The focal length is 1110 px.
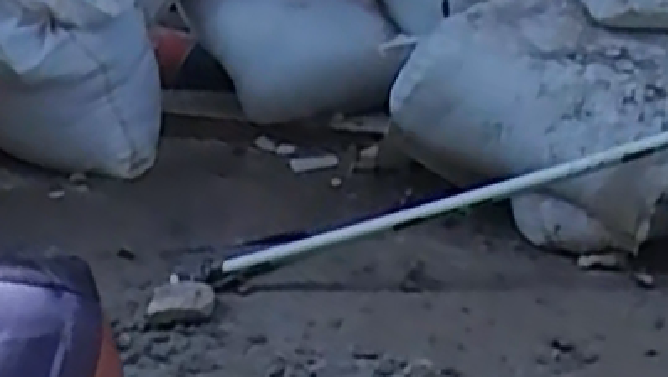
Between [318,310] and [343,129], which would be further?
[343,129]

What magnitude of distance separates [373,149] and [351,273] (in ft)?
1.322

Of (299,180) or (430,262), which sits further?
(299,180)

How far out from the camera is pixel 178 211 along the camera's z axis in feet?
5.971

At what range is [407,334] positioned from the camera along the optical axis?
1.392 meters

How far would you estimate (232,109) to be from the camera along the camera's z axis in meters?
2.019

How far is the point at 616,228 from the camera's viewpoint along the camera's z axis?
4.846ft

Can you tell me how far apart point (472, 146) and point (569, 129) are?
0.152 meters

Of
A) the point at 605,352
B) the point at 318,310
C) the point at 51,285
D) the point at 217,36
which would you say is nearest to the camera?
the point at 51,285

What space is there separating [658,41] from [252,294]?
0.650 meters

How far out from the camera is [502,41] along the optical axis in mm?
1614

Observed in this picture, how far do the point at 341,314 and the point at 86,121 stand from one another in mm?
671

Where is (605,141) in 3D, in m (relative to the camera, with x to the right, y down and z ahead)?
(0.358, -0.062, 1.460)

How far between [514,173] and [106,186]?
732 millimetres

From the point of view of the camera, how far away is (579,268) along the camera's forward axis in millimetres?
1509

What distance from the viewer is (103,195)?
6.088 feet

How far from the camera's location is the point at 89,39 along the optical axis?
1.828m

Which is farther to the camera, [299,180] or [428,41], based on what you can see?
[299,180]

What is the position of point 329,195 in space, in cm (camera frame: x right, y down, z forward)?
(-0.7, 1.1, 182.7)

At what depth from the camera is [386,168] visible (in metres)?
1.868

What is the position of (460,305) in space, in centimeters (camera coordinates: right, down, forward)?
(16.5, 15.3, 144.6)

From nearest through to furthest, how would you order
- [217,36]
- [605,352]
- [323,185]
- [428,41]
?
[605,352] → [428,41] → [323,185] → [217,36]

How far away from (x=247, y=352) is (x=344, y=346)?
118 mm
